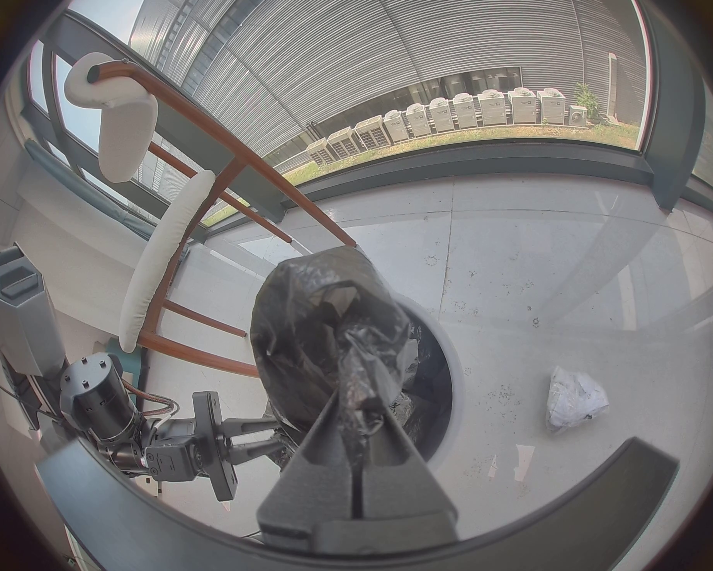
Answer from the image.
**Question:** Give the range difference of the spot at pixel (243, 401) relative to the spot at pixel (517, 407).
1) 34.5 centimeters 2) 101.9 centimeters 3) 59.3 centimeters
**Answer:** 1

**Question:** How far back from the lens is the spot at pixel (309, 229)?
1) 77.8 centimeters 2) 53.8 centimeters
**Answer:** 1

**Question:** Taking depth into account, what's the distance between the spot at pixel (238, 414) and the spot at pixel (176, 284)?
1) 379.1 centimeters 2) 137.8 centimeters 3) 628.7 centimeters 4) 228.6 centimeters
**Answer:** 4

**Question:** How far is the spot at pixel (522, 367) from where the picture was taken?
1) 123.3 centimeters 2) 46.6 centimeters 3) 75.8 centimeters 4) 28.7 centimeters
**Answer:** 4

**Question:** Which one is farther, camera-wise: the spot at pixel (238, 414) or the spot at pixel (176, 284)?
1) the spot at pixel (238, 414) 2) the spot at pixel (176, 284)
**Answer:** 2

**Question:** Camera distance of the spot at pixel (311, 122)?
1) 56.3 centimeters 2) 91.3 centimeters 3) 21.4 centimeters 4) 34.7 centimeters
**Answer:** 1

